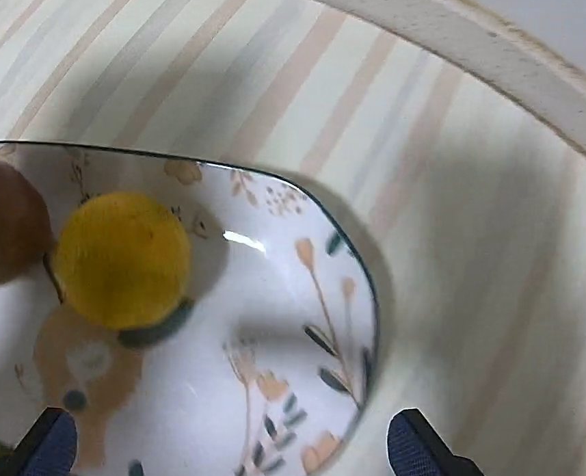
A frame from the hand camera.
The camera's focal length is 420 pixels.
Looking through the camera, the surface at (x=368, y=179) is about 21.9 cm away.
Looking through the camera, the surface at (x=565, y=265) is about 21.2 cm away.
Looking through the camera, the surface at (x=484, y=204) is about 21.8 cm away.
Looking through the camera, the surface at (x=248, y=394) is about 18.3 cm away.
